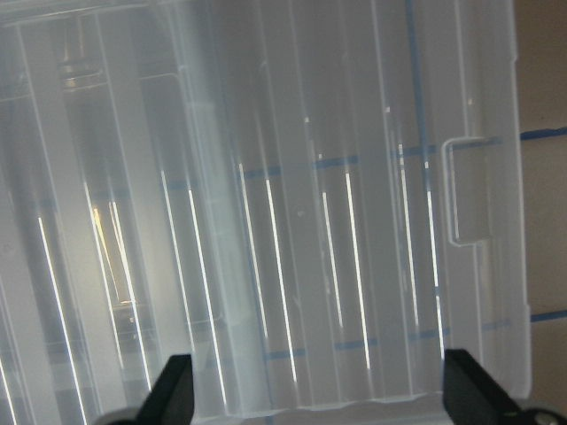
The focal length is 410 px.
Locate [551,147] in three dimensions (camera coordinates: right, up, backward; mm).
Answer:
(328, 80, -506)

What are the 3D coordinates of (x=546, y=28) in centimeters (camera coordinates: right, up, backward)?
(30.9, 21.8, -48.4)

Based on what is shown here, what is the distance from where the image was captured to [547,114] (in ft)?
1.64

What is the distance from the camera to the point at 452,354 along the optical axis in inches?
5.56

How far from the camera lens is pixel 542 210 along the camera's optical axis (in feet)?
1.70

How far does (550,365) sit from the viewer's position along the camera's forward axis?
550 mm

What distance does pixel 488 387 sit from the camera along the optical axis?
12.0 centimetres

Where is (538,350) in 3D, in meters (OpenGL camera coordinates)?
(0.337, -0.184, -0.546)

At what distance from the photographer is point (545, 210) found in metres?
0.52

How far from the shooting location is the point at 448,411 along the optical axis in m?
0.14

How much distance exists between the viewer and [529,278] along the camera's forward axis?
1.746ft

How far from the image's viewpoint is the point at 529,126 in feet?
1.65
